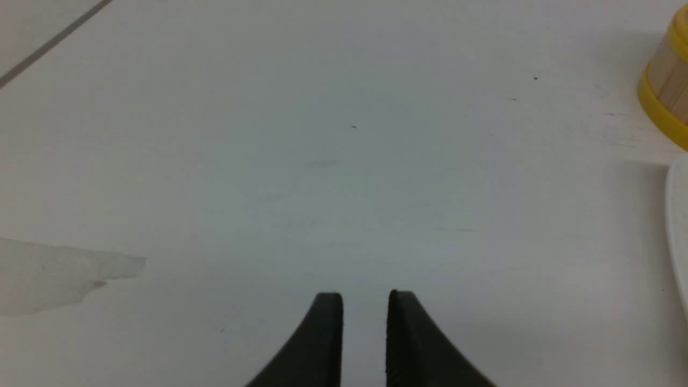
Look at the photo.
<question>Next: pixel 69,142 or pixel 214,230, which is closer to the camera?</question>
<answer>pixel 214,230</answer>
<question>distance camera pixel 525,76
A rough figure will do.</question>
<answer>~44 centimetres</answer>
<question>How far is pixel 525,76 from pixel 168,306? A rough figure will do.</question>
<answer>~36 centimetres</answer>
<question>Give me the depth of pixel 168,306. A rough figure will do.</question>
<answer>~25 centimetres</answer>
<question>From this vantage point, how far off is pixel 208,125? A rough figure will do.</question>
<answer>~36 centimetres</answer>
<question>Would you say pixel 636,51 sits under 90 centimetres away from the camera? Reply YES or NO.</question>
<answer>YES</answer>
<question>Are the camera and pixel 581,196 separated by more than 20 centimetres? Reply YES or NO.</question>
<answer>YES</answer>
